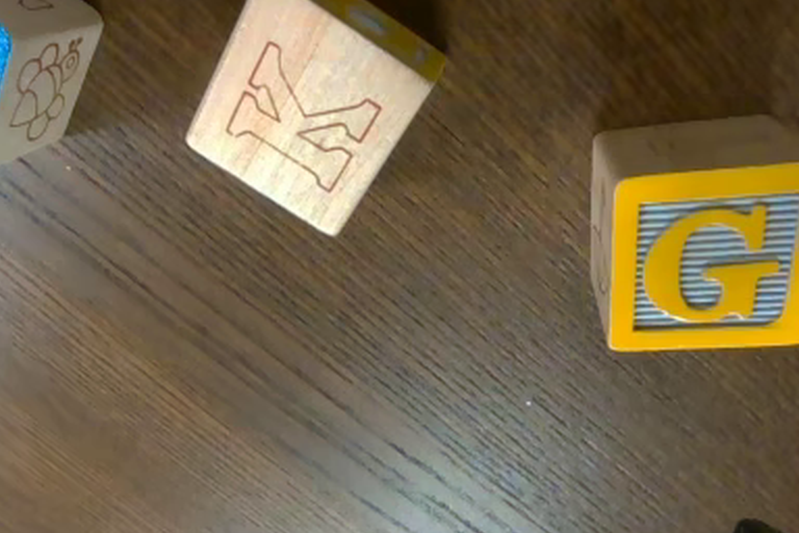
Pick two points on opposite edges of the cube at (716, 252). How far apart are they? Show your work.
True span ≈ 3.9 cm
Opposite edges: (712, 122), (719, 347)
Span in pixels = √((719 − 712)² + (347 − 122)²) = 225 px
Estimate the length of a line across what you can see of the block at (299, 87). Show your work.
True span ≈ 3.0 cm
Opposite edges: (229, 42), (392, 147)
Span in pixels = √((392 − 229)² + (147 − 42)²) = 194 px
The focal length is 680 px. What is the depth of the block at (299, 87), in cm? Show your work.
Depth = focal length × true span ÷ span in pixels = 680 × 3.0 ÷ 194 = 10.5 cm
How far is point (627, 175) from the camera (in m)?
0.104
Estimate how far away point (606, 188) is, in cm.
11.3
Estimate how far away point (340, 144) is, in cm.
10.9
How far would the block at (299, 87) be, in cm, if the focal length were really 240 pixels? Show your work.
Depth = focal length × true span ÷ span in pixels = 240 × 3.0 ÷ 194 = 3.7 cm
